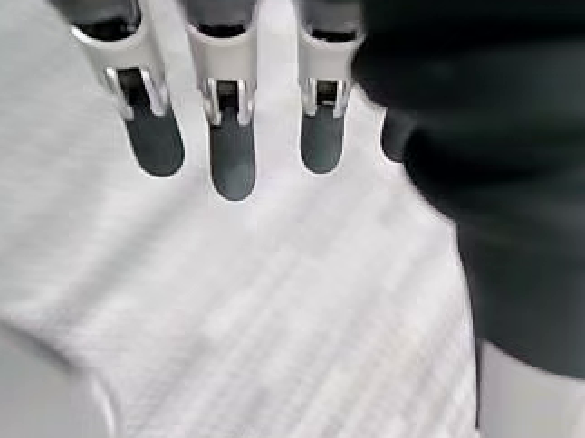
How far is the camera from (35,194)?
0.580 metres

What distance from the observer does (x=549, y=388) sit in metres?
0.104

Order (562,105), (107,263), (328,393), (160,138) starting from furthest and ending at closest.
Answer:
(328,393) → (107,263) → (160,138) → (562,105)

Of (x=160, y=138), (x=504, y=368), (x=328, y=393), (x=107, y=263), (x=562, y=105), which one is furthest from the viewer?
(x=328, y=393)

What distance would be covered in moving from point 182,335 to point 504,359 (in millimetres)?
582

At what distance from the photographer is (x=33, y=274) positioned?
22.29 inches

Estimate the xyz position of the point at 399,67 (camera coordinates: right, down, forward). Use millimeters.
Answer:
(11, -15, 58)

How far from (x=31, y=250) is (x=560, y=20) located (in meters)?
0.597

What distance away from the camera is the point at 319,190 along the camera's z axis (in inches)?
31.49

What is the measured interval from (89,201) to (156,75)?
19.25 inches

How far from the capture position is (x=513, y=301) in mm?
69

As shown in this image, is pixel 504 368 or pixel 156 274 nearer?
pixel 504 368

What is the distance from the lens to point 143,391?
2.008 ft

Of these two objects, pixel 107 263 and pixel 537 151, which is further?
pixel 107 263

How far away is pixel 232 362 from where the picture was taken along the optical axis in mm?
683

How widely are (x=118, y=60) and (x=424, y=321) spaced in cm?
81.7

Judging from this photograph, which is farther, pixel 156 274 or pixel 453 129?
pixel 156 274

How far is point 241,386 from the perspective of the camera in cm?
68.5

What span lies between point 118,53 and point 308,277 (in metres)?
0.643

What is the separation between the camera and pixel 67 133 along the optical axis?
2.001 feet

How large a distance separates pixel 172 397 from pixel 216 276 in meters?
0.156

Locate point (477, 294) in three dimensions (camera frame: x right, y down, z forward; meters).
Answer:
(0.026, 0.011, 0.077)

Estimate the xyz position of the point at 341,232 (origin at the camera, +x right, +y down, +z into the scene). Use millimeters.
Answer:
(72, 20, 812)
